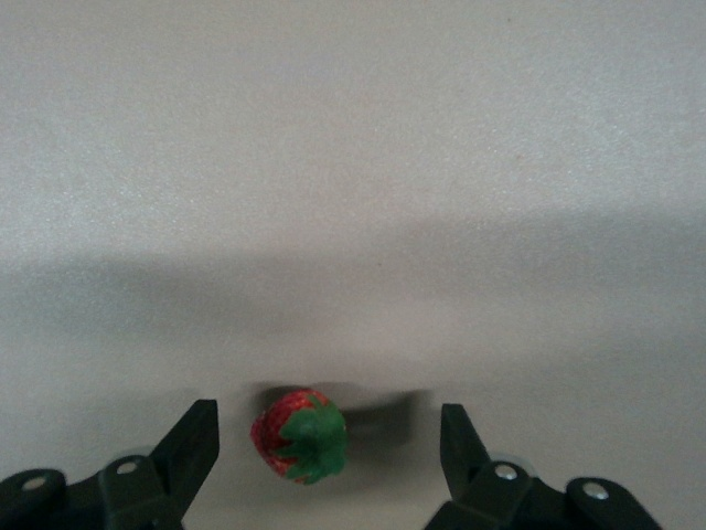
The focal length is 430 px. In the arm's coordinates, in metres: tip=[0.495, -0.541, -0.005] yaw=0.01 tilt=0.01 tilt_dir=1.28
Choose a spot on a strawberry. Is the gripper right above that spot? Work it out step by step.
Strawberry: at (300, 436)
Spot straight below the gripper: (329, 431)
Gap right in the image ≈ -0.008 m
Gap up in the image ≈ 0.009 m
Image right, in the arm's axes = (cos(yaw), sin(yaw)) = (cos(0.01), sin(0.01)) = (1.000, 0.010)
Image up, in the arm's axes = (-sin(yaw), cos(yaw)) = (-0.010, 1.000)
Move = gap right × image right + gap up × image up = -0.008 × (1.000, 0.010) + 0.009 × (-0.010, 1.000) = (-0.008, 0.009) m
Target = tip + move = (0.495, -0.541) + (-0.008, 0.009) = (0.487, -0.532) m
Distance to move = √((-0.008)² + 0.009²) = 0.012 m
Lined up (within 0.02 m)? 0.012 < 0.02, so yes
